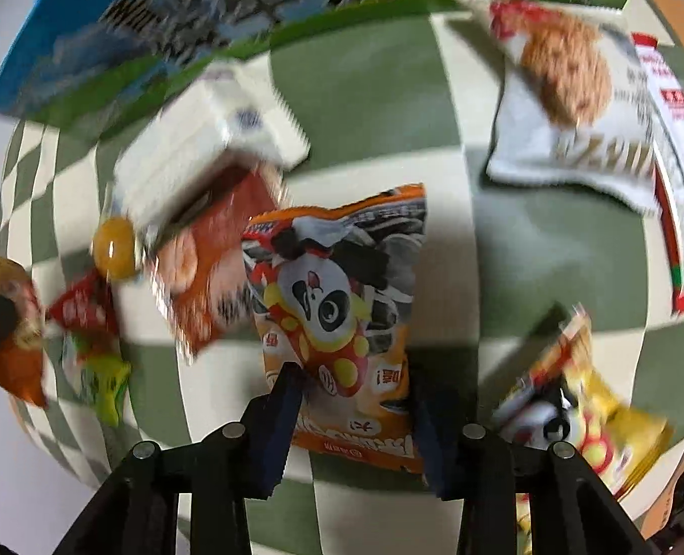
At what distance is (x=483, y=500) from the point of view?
4.9 cm

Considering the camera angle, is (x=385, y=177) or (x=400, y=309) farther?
(x=385, y=177)

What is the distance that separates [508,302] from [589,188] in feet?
0.25

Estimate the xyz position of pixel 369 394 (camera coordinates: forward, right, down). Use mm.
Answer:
(108, 10, 43)

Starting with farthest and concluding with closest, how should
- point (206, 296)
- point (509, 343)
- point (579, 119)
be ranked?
point (206, 296) > point (509, 343) > point (579, 119)

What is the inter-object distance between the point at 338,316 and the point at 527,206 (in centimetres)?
10.3

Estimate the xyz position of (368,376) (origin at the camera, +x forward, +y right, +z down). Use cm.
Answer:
(10.8, 1.0, 3.6)

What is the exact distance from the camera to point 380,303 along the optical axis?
10.2 centimetres

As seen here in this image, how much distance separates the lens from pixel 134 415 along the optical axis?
8.22 inches

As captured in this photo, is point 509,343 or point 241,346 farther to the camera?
point 241,346

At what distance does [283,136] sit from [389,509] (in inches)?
8.87

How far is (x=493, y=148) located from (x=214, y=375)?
0.673 ft

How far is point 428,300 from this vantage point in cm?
14.0

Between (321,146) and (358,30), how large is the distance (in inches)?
3.49

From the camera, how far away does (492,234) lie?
0.13 meters

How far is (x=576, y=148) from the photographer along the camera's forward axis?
97 millimetres

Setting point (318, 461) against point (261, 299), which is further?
point (318, 461)

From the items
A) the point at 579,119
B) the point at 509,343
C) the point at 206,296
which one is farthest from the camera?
the point at 206,296

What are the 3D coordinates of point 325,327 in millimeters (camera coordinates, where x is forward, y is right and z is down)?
(113, -6, 18)

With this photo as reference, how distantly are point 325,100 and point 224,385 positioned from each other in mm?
180

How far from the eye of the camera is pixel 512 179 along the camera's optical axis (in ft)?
0.40

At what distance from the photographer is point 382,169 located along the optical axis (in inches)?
5.68

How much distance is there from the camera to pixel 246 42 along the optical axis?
0.15 metres
